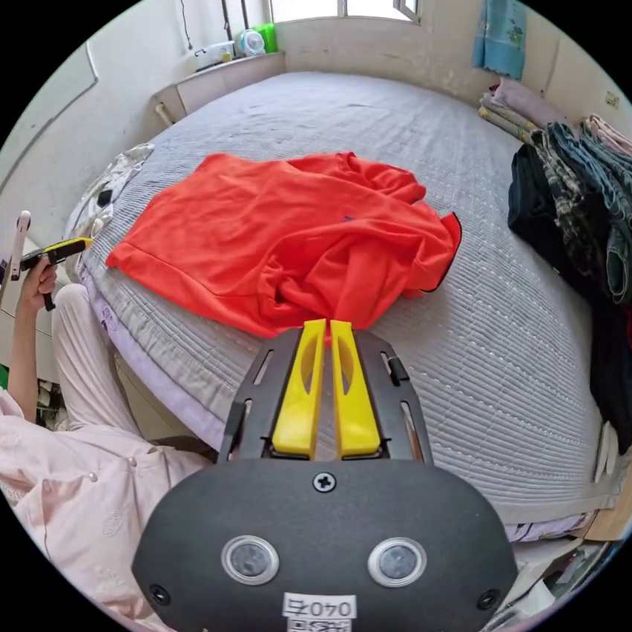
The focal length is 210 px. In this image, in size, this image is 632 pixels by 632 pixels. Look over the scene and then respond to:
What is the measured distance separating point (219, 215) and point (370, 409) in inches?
16.15

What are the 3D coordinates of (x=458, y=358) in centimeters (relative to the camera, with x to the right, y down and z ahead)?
(19.2, 5.7, 23.8)

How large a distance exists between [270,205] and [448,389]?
379 millimetres

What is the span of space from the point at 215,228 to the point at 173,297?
14.0cm

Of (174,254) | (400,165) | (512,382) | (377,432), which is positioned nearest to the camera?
(377,432)

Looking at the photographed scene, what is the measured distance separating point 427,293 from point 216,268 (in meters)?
0.322

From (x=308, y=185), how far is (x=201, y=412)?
0.377 m

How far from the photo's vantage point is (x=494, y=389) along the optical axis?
215mm

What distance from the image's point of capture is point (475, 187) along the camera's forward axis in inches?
14.89

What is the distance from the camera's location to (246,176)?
38.3 centimetres

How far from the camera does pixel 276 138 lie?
1.631ft

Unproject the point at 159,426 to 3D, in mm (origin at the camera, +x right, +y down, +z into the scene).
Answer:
(-733, 502, 730)

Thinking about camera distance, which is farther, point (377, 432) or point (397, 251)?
point (397, 251)

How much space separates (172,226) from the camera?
35.8cm

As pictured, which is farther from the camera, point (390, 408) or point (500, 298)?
point (500, 298)

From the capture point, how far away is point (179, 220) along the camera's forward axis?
1.188ft

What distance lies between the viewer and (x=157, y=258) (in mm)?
330

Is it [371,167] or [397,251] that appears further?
[371,167]

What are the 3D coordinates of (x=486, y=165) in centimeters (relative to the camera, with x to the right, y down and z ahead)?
(54.2, -49.6, 42.8)

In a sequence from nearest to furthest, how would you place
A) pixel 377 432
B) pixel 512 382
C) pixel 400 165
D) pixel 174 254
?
pixel 377 432 → pixel 512 382 → pixel 174 254 → pixel 400 165

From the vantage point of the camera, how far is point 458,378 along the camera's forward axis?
0.228 meters

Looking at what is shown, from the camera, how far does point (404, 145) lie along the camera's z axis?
17.99 inches

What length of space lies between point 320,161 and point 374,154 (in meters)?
0.181
